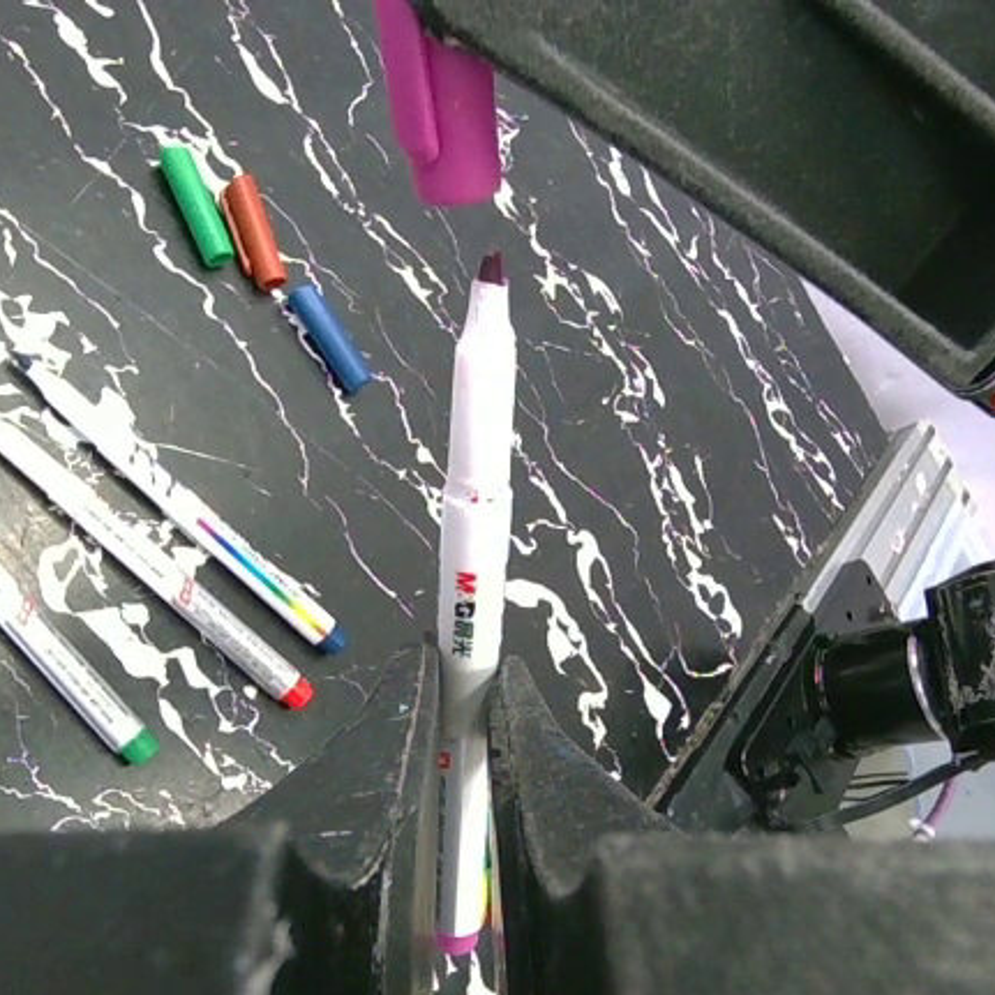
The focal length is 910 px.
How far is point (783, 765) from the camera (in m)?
0.45
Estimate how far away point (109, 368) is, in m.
0.29
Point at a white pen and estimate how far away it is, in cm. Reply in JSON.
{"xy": [472, 532], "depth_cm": 12.4}
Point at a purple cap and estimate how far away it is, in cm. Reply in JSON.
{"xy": [439, 105], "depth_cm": 9.8}
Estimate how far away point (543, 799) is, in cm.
8.8
